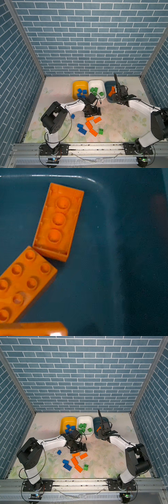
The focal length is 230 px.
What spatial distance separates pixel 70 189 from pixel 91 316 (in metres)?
0.109

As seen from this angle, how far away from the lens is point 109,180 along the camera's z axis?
0.817ft

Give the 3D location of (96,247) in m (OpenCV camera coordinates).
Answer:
(0.010, -0.002, 0.229)

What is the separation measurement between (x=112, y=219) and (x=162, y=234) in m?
0.068

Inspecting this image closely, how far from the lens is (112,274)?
22.1 cm

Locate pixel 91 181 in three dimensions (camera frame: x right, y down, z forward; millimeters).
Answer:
(4, -60, 253)

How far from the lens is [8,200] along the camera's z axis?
0.228 meters

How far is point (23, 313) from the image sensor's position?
0.178 m

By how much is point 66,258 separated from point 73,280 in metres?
0.019

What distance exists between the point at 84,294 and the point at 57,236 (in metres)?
0.053

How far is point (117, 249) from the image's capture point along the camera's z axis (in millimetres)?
229

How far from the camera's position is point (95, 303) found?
206 millimetres

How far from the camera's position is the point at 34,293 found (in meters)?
0.177

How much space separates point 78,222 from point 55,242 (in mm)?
37

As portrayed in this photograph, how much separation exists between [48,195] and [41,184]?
23 mm

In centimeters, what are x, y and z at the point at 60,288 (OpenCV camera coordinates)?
(-2.0, 3.0, 20.4)

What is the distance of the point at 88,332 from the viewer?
0.636 ft

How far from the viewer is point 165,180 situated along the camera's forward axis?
189 millimetres
